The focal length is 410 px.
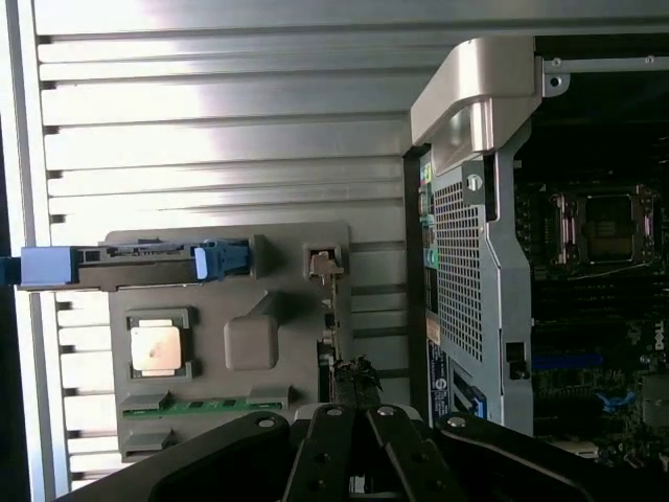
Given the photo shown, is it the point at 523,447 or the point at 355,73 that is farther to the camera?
the point at 355,73

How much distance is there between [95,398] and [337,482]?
1.251 ft

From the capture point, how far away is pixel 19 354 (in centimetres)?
37.3

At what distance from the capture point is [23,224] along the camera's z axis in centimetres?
36.8

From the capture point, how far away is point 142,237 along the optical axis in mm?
365

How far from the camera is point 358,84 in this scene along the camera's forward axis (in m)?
0.37

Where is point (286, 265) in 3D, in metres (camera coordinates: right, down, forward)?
(-0.042, 0.008, 0.371)

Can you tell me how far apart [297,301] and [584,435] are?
28.7 centimetres

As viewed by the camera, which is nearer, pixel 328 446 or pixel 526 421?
pixel 328 446

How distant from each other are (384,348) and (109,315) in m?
0.25

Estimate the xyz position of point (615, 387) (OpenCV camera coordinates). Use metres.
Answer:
(0.256, 0.120, 0.370)

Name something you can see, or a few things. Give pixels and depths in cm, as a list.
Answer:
- computer case [465, 282]: 26.2 cm

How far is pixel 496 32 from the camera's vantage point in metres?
0.37

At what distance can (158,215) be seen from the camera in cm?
37.1

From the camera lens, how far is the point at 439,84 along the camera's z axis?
0.800 ft

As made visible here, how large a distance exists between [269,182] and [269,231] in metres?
0.04

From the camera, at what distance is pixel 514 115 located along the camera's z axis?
21.1 cm

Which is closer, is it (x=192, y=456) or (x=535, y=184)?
(x=192, y=456)
